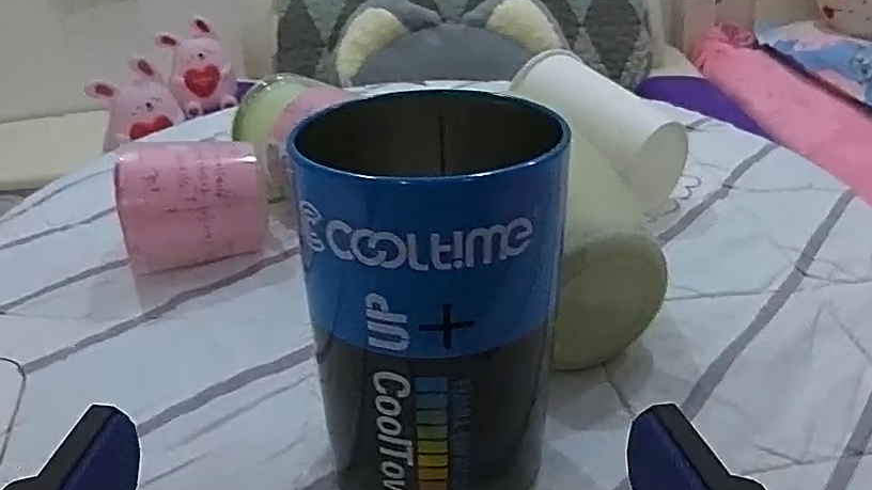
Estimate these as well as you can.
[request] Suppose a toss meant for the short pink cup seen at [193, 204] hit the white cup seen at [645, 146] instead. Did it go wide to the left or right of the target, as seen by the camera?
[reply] right
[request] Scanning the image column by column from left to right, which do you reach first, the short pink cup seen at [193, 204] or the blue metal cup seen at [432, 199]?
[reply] the short pink cup
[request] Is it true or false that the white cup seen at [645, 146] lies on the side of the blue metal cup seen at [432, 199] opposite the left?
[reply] true
